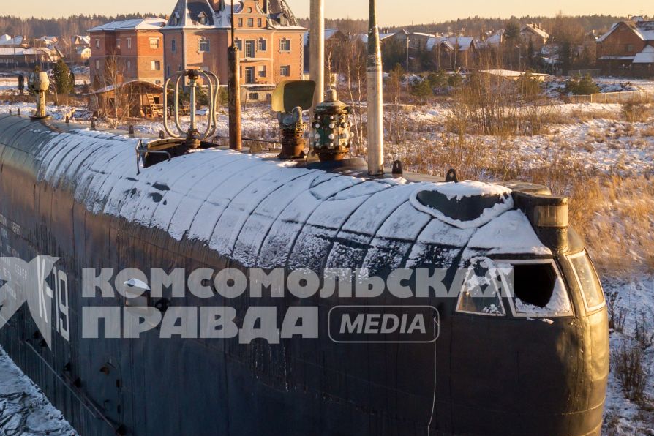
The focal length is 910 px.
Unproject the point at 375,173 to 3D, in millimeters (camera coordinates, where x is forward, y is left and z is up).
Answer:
(7426, -378, 352)

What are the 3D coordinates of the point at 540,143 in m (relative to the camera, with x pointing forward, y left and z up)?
(38.25, -8.50, 2.95)

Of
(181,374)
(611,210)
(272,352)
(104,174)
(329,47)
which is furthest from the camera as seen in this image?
(329,47)

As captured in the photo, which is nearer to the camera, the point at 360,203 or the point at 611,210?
the point at 360,203

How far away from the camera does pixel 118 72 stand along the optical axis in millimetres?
65965

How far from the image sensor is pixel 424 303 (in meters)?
5.73

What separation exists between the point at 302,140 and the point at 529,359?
13.0 ft

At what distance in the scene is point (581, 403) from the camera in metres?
5.57

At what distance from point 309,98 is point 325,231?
2.49 metres

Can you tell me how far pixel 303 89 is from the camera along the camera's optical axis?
346 inches

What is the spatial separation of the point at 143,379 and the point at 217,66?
5325 centimetres

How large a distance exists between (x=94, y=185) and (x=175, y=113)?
4.37ft

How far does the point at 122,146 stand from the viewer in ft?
34.8

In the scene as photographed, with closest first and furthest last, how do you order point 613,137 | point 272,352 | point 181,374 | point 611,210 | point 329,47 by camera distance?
point 272,352 → point 181,374 → point 611,210 → point 613,137 → point 329,47

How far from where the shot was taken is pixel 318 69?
8897mm

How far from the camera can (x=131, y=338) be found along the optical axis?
9211mm

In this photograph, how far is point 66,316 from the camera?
37.1 feet

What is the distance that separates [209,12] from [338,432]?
6119cm

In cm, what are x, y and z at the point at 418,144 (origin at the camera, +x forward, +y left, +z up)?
(3603, -344, 278)

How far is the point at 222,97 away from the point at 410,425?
40.0m

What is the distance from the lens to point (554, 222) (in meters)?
5.79

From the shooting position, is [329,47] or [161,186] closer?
[161,186]

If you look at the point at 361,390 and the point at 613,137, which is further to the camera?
the point at 613,137
